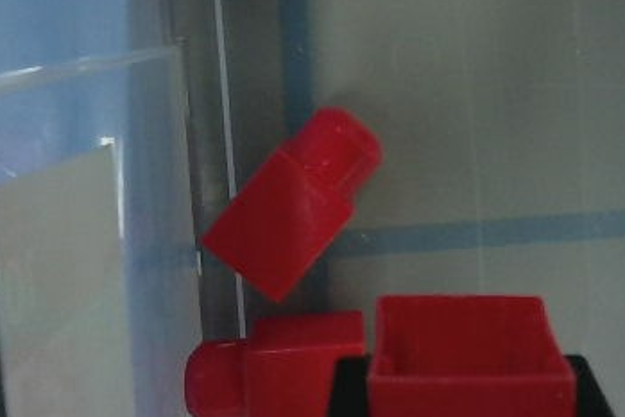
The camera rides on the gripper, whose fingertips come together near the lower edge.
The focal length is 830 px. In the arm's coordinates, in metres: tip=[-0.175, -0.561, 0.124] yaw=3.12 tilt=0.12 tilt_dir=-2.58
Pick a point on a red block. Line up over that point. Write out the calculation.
Red block: at (462, 391)
Spot straight below the gripper: (459, 406)
Offset right in the picture ≈ -0.004 m
Offset up in the picture ≈ 0.014 m
Picture right, in the arm's axes = (cos(yaw), sin(yaw)) = (cos(3.12), sin(3.12)) = (-1.000, 0.022)
Picture up, in the arm's axes = (-sin(yaw), cos(yaw)) = (-0.022, -1.000)
Move = offset right × picture right + offset up × picture up = -0.004 × (-1.000, 0.022) + 0.014 × (-0.022, -1.000) = (0.004, -0.014) m
New position = tip + move = (-0.175, -0.561) + (0.004, -0.014) = (-0.171, -0.575) m
Distance to move = √(0.004² + (-0.014)²) = 0.015 m
Lined up before moving (within 0.02 m)? 0.015 < 0.02, so yes
